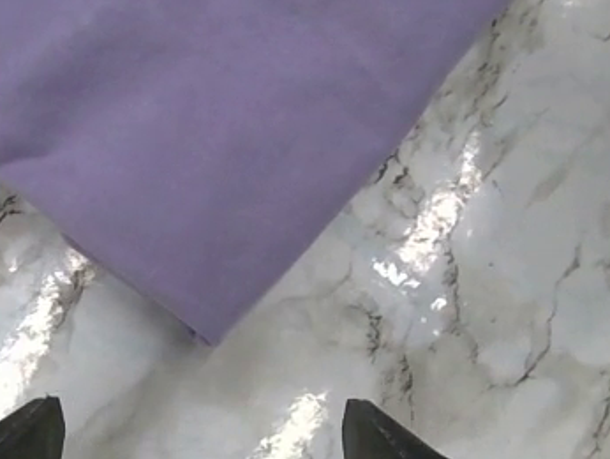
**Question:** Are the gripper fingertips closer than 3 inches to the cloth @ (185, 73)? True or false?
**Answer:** false

